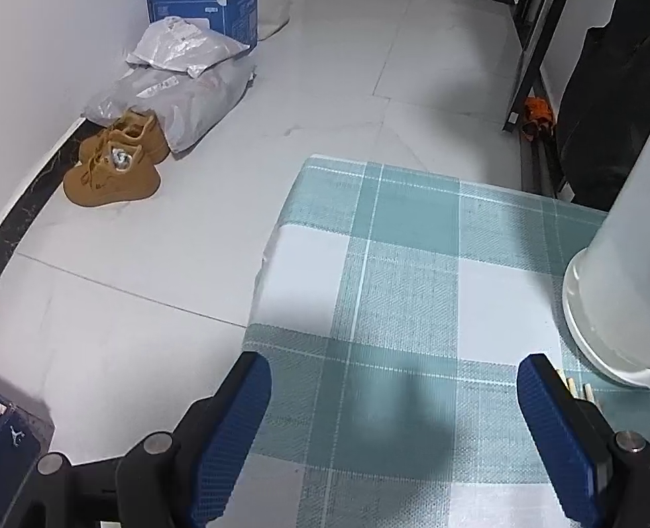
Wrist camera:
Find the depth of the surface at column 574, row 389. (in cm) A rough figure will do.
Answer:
20 centimeters
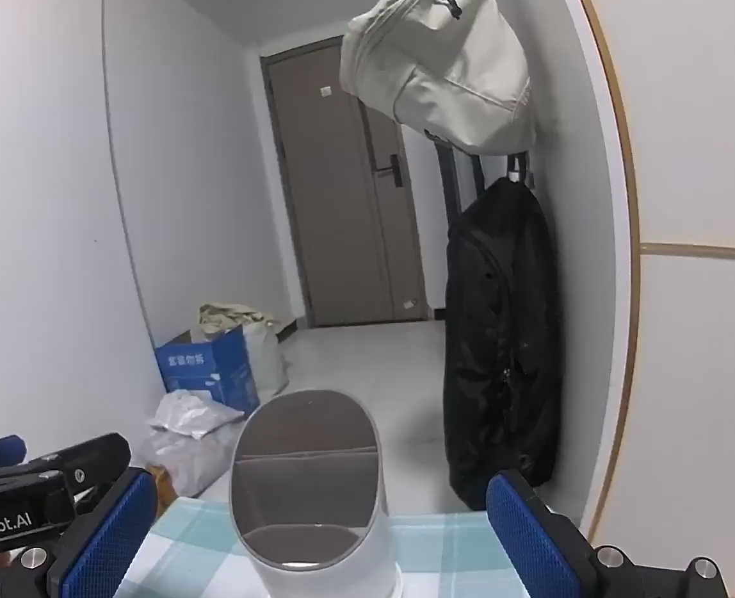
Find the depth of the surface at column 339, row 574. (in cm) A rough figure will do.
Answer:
20 centimeters
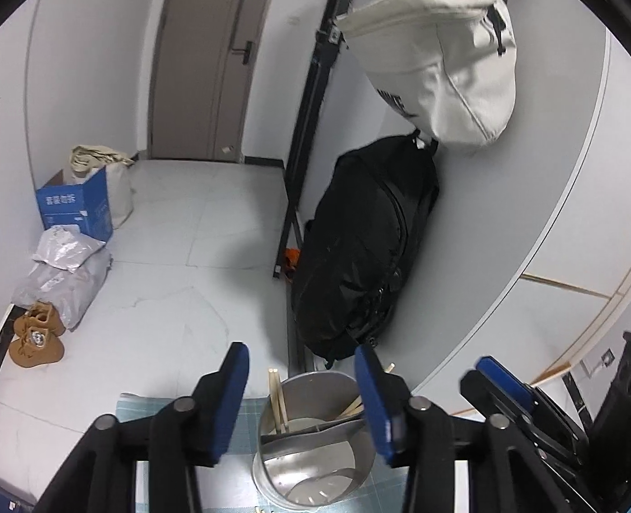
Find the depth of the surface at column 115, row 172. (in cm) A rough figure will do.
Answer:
104 centimeters
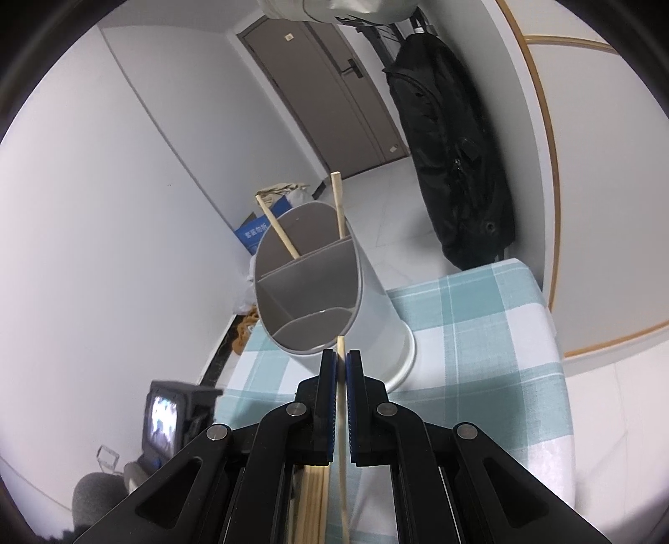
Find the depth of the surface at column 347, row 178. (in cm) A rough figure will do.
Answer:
244 centimeters
